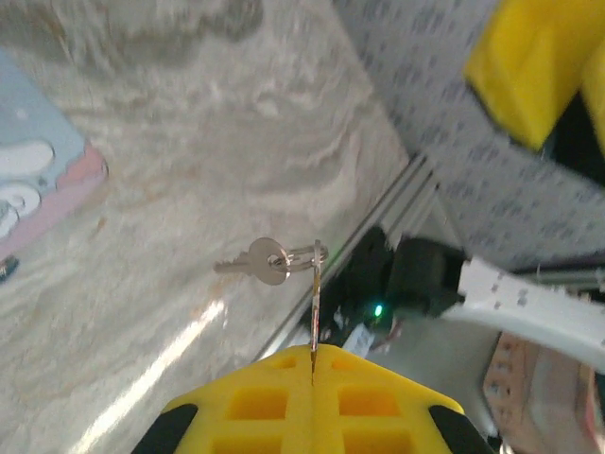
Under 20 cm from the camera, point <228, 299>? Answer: No.
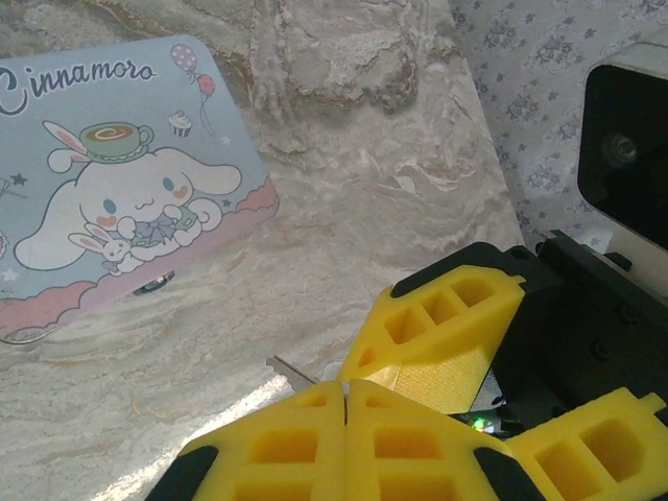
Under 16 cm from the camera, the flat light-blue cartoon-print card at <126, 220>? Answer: No.
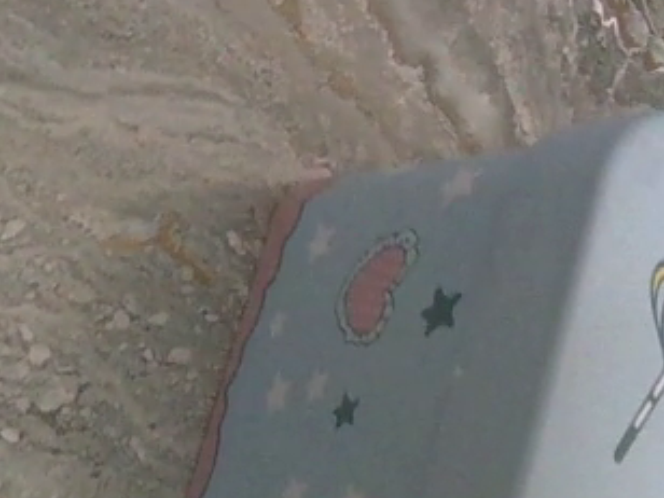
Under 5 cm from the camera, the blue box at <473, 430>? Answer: No.
